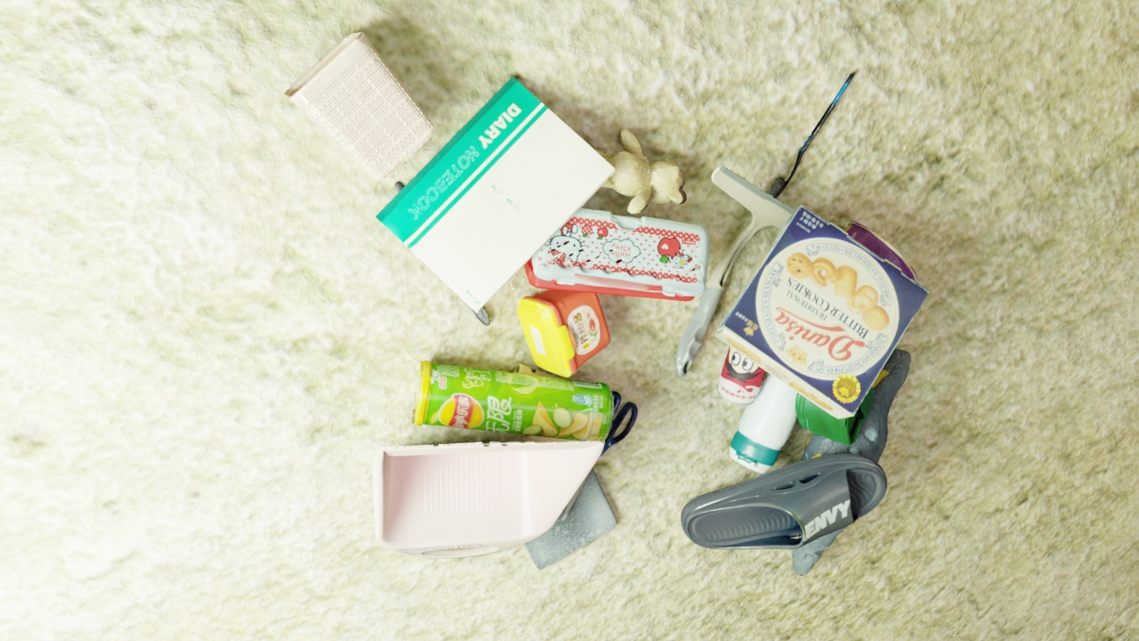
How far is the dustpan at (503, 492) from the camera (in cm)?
87.1
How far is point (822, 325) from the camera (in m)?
0.925
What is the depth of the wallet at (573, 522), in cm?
102.5
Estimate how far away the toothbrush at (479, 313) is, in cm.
88.5
